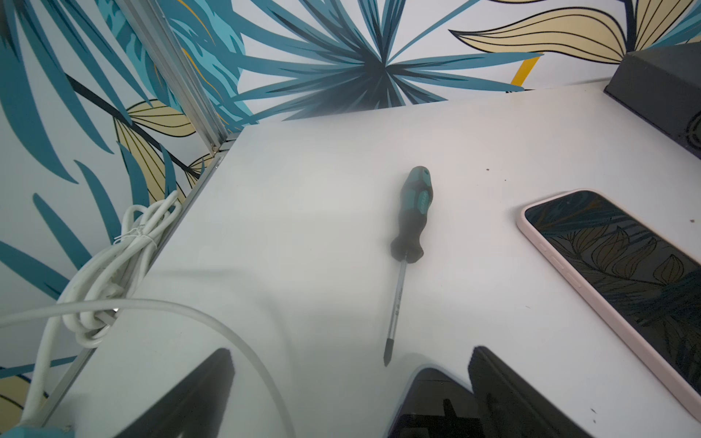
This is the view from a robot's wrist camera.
(1) How far away does the teal-handled screwdriver at pixel (412, 212) sit from the point where this was shot?
Solution: about 8.2 in
(2) In this image, is the surface at (420, 164) over 8 in away from the camera? True or false?
Solution: true
(3) I'm trying to figure out how much farther back the pink-cased phone at pixel (621, 273) is than the black phone at pixel (436, 398). Any idea?
Solution: about 1.1 in
(4) Say the depth of the surface at (372, 139).
Solution: about 13.4 in
(5) distance camera the surface at (140, 56)
Solution: about 13.4 in
(6) Tell me how far it is between the black phone at pixel (436, 398) and the teal-handled screwdriver at pixel (412, 212).
Solution: about 4.8 in
(7) Which is at less depth: the surface at (282, 384) or the surface at (294, 68)?
Solution: the surface at (282, 384)
